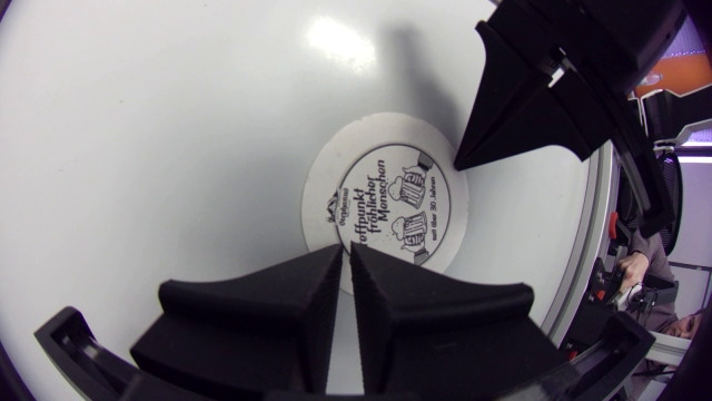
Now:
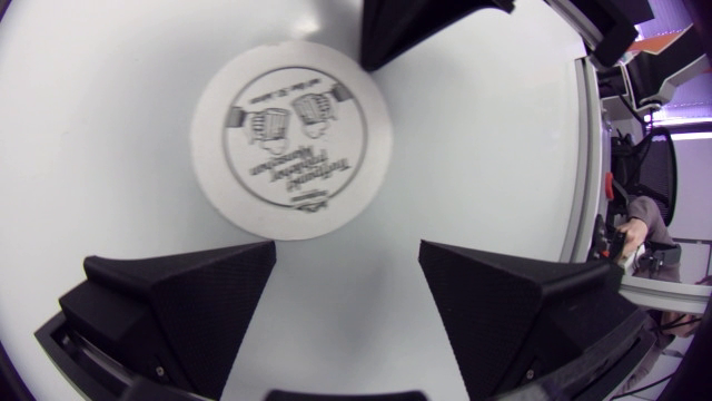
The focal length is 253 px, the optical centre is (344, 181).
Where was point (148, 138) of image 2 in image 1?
[143, 194]
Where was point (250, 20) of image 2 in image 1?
[243, 67]
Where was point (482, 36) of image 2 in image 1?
hidden
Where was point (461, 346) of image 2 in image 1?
on the gripper
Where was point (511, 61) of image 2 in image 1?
hidden
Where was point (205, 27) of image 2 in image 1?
[195, 74]
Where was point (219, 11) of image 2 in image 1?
[210, 55]
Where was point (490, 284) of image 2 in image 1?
on the gripper
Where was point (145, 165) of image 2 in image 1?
[141, 219]
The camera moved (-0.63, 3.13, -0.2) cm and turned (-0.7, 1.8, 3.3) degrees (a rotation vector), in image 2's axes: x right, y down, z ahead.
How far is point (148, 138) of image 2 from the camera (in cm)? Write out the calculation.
In image 1: (143, 194)
Lens distortion: too large to triangulate
Depth ≈ 9.4 cm
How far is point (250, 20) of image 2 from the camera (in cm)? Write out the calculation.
In image 1: (243, 67)
Lens distortion: too large to triangulate
Depth ≈ 10.8 cm
